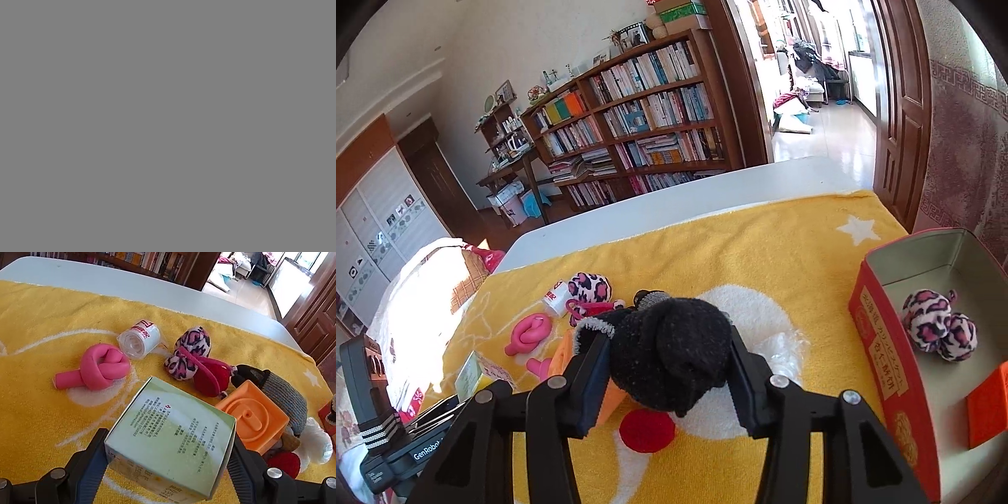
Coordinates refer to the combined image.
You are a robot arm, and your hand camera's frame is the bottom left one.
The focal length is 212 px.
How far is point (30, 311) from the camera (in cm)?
24.2
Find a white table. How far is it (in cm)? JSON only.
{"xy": [94, 272], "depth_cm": 39.8}
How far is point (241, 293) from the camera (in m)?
3.080
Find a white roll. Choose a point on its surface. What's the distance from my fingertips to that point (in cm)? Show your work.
Where the fingertips would meet: at (166, 431), depth ≈ 13.1 cm
White roll: at (138, 339), depth ≈ 22.6 cm
Ahead = object depth - fingertip depth = 22.6 - 13.1 = 9.5 cm
Right of the fingertips ≈ -3.0 cm
Down from the fingertips ≈ -7.5 cm
Straight-line distance = sqrt(ahead^2 + right^2 + down^2) = sqrt(9.5^2 + (-3.0)^2 + (-7.5)^2) = 12.5 cm
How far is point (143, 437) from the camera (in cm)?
8.5
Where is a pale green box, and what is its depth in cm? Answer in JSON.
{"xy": [170, 440], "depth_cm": 8.8}
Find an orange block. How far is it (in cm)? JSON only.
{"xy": [254, 421], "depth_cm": 15.6}
